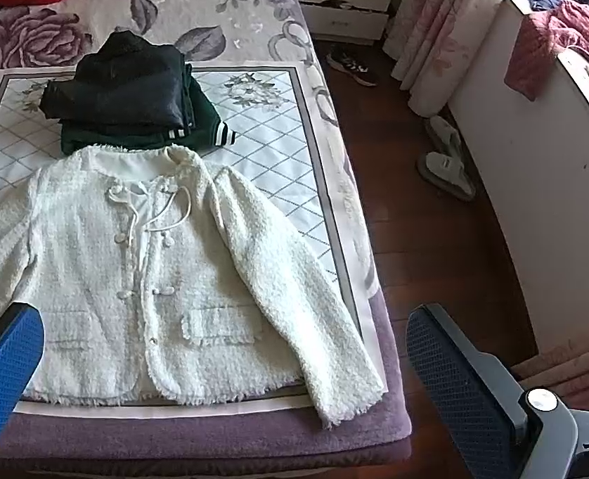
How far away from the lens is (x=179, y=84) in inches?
33.80

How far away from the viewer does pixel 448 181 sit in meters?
1.573

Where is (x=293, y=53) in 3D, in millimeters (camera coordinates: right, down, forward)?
(7, -520, 1141)

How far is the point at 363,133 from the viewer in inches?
65.33

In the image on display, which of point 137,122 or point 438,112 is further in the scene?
point 438,112

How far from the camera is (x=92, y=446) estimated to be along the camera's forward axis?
0.576 metres

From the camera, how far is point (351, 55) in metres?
1.895

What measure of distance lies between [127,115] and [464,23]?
125.7cm

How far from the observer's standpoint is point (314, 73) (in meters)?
1.112

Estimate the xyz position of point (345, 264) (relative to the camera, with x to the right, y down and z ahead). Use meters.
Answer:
(0.101, 0.051, 0.855)

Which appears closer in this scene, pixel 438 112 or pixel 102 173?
pixel 102 173

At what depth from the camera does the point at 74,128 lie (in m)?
0.803

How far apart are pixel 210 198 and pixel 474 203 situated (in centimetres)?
118.3

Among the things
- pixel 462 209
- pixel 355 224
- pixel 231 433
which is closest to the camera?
pixel 231 433

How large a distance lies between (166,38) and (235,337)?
84.8cm

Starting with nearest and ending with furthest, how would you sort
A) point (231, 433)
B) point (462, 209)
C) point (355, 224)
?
point (231, 433)
point (355, 224)
point (462, 209)

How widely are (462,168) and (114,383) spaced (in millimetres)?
1467

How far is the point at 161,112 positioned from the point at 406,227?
960 millimetres

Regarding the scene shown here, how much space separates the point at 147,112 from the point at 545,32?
1228mm

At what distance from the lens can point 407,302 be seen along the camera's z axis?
1344mm

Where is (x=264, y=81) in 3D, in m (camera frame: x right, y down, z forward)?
(-0.071, -0.402, 1.057)

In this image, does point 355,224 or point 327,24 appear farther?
point 327,24

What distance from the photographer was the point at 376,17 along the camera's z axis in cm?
180.7
